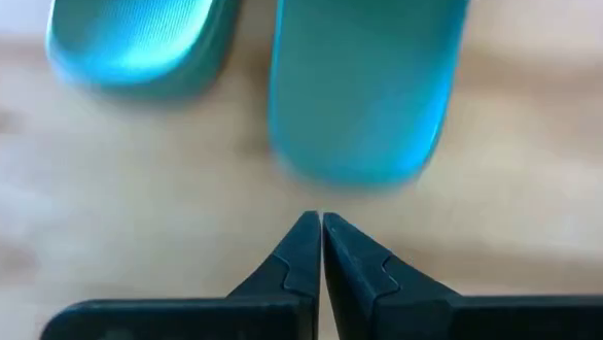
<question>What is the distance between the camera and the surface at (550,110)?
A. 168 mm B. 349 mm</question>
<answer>A. 168 mm</answer>
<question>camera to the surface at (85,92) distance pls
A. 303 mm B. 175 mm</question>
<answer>B. 175 mm</answer>
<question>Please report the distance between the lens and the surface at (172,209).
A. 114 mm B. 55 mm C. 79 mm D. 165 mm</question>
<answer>D. 165 mm</answer>
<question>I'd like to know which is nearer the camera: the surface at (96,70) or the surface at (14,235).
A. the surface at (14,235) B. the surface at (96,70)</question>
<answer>B. the surface at (96,70)</answer>
